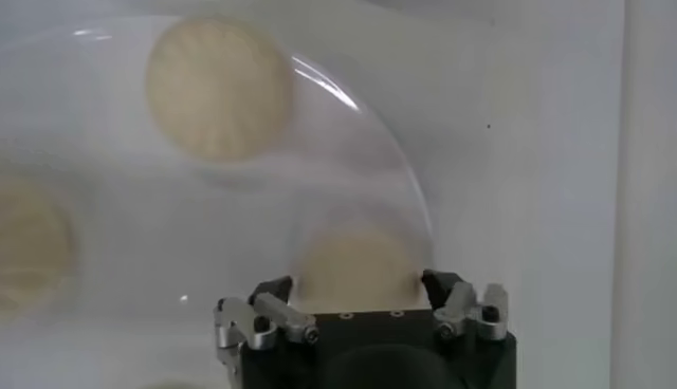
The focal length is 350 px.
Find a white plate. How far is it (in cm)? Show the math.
Location: (194, 228)
Edges: (59, 202), (422, 202)
Apparent span = 422 − 59 = 363 px
Physical span ≈ 22.6 cm
Distance = focal length × physical span ÷ apparent span = 350 × 22.6 ÷ 363 = 21.8 cm
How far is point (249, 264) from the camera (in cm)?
22.7
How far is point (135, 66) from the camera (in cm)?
19.8
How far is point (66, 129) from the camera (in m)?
0.191
